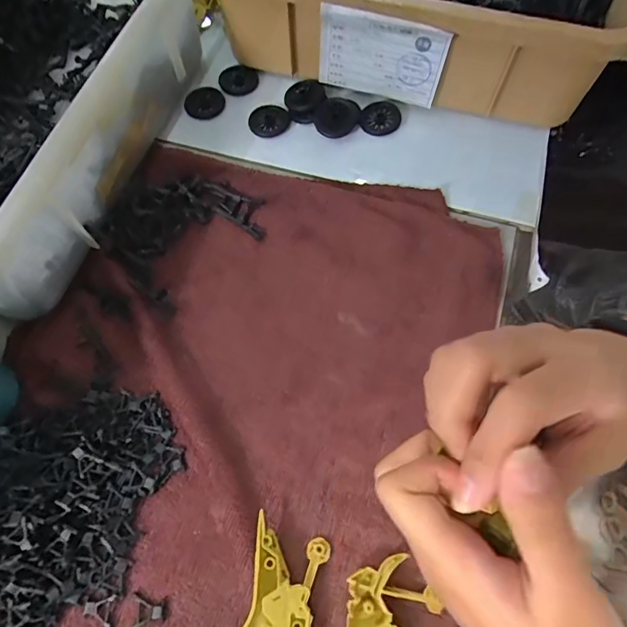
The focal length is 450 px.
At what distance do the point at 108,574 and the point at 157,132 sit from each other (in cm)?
36.2

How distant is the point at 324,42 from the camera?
39.5 cm

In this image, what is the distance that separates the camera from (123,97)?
0.362 m

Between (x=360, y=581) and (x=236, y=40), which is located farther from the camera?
(x=236, y=40)

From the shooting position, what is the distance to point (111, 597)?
0.901 ft

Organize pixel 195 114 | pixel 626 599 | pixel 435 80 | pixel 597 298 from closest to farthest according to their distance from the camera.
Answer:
1. pixel 626 599
2. pixel 435 80
3. pixel 195 114
4. pixel 597 298

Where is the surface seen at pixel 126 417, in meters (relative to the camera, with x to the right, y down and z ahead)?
(-0.130, 0.072, 0.313)

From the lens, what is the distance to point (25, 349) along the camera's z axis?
34.0cm

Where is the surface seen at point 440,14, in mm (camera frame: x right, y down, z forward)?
(95, -223, 335)

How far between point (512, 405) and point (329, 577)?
0.186 meters

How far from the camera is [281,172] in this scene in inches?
15.90

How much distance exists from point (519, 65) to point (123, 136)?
0.334 m

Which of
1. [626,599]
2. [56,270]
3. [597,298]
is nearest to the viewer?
[626,599]

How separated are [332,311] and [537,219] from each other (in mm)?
191

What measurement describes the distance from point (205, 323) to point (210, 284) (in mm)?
34

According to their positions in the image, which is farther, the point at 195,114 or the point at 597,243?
the point at 597,243

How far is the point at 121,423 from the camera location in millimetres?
312

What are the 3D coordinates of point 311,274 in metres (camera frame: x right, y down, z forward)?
(-0.002, -0.032, 0.359)

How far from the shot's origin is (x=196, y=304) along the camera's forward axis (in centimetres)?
35.5

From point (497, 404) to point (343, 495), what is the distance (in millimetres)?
167

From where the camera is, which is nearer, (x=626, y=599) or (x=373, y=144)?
(x=626, y=599)

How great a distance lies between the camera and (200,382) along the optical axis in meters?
0.324

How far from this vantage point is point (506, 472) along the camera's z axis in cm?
15.3
